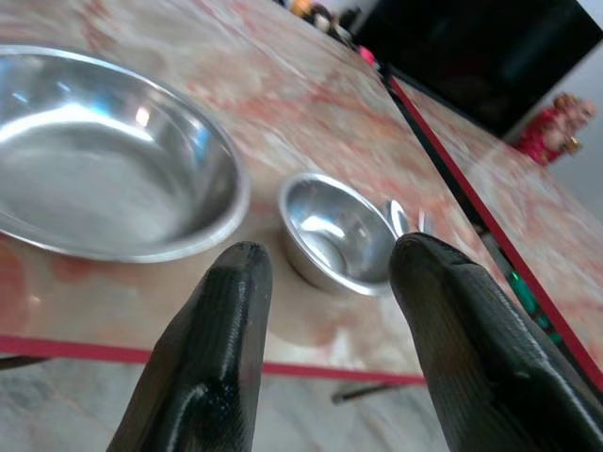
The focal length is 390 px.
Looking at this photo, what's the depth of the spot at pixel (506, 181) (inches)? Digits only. 34.8
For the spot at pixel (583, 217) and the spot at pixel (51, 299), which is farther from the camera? spot at pixel (583, 217)
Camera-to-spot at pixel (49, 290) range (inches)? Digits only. 7.5
